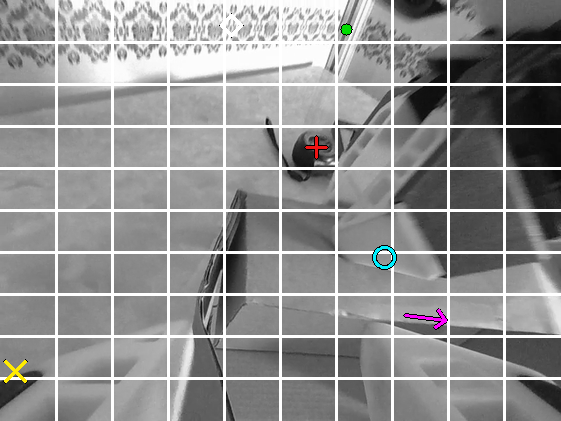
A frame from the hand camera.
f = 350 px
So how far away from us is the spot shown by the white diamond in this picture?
I'd say 0.536 m.
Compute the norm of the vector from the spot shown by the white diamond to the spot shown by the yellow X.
~0.518 m
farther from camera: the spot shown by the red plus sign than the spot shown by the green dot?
No.
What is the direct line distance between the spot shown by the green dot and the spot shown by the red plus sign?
approx 0.448 m
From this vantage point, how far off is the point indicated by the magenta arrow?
Roughly 0.135 m from the viewpoint.
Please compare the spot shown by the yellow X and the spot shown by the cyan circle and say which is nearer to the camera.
The spot shown by the cyan circle, it seems.
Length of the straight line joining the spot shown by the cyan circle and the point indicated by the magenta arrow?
Close to 0.039 m.
